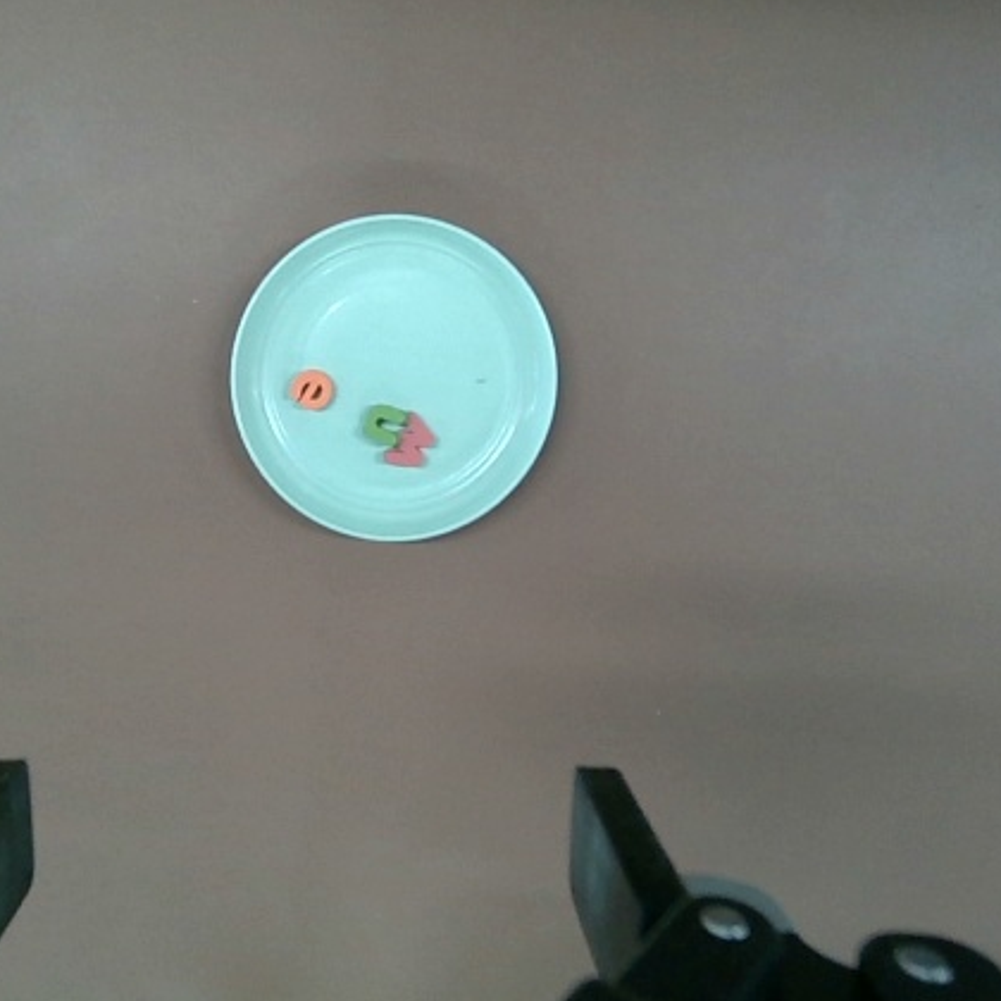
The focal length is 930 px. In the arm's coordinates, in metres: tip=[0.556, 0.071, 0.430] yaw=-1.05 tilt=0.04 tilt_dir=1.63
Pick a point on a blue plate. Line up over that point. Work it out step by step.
Blue plate: at (420, 322)
Spot straight below the gripper: (374, 481)
Gap right in the image ≈ 0.030 m
Gap up in the image ≈ 0.099 m
Image right, in the arm's axes = (cos(yaw), sin(yaw)) = (cos(-1.05), sin(-1.05)) = (0.498, -0.867)
Image up, in the arm's axes = (-sin(yaw), cos(yaw)) = (0.867, 0.498)
Move = gap right × image right + gap up × image up = 0.030 × (0.498, -0.867) + 0.099 × (0.867, 0.498) = (0.101, 0.023) m
New position = tip + move = (0.556, 0.071) + (0.101, 0.023) = (0.657, 0.094) m
Distance to move = √(0.101² + 0.023²) = 0.104 m
Lined up already (within 0.02 m)? 0.104 ≥ 0.02, so no
